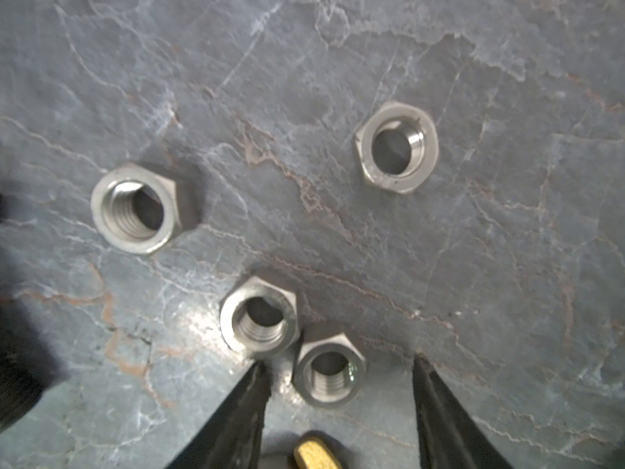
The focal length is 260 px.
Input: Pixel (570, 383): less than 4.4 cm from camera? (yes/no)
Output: no
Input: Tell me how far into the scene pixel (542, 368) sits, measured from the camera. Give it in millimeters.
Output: 98
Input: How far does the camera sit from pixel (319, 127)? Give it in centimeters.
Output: 8.5
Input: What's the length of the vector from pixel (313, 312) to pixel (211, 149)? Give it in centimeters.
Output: 6.2
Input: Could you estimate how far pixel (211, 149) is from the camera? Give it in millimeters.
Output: 87
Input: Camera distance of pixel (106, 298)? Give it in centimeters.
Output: 9.6
